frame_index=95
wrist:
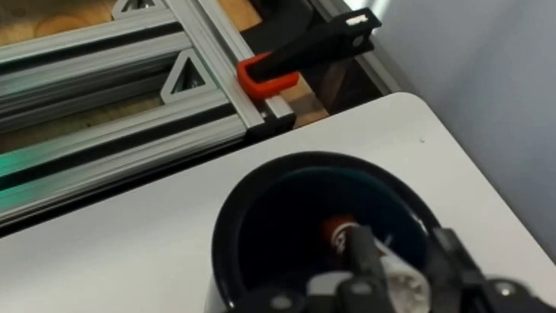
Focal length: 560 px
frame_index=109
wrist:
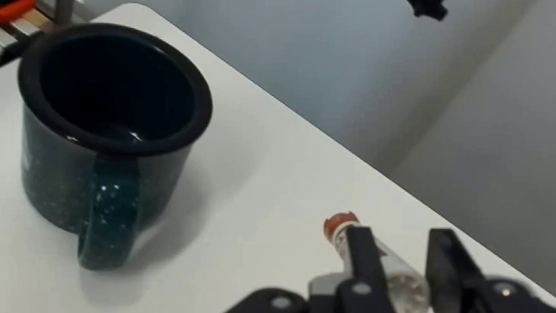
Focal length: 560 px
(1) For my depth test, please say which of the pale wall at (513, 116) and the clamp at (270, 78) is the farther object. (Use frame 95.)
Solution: the pale wall
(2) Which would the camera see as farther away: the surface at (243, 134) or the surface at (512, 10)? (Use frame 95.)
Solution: the surface at (512, 10)
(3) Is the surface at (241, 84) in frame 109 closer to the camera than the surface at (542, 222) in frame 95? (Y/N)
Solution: Y
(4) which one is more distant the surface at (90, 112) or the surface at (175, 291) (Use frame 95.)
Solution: the surface at (90, 112)
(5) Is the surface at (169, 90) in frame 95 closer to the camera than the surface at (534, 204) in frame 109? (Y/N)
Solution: Y
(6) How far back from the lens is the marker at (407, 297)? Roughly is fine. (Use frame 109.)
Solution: 168 mm
